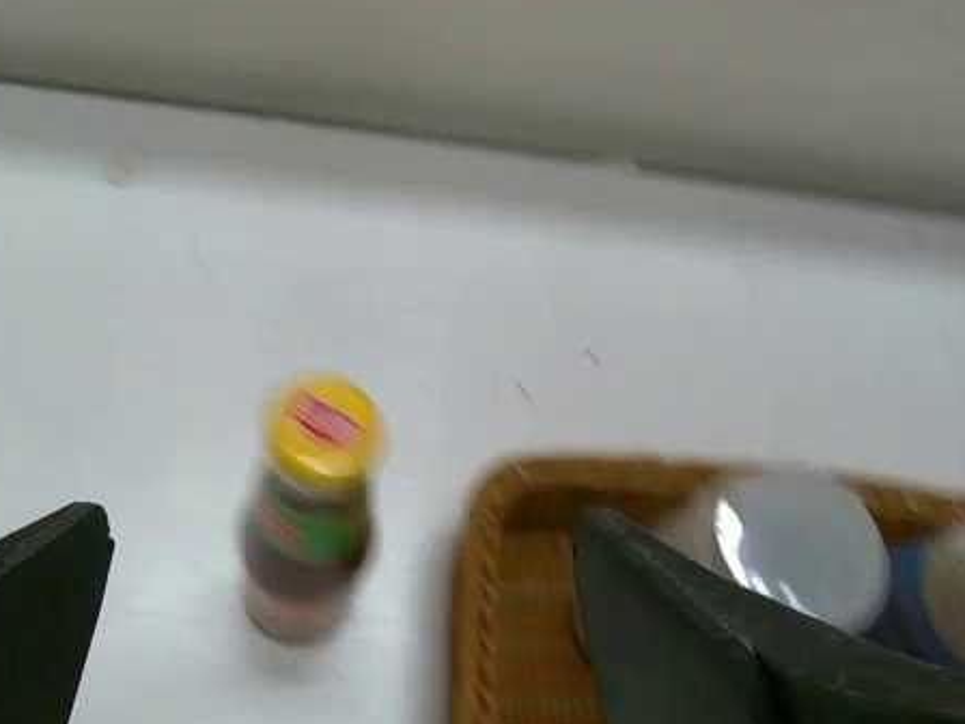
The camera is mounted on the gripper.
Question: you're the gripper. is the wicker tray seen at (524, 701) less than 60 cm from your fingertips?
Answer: Yes.

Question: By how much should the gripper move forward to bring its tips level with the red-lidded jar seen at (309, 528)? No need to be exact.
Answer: 6 cm ahead.

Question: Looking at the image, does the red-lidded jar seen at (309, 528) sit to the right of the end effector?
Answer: No.

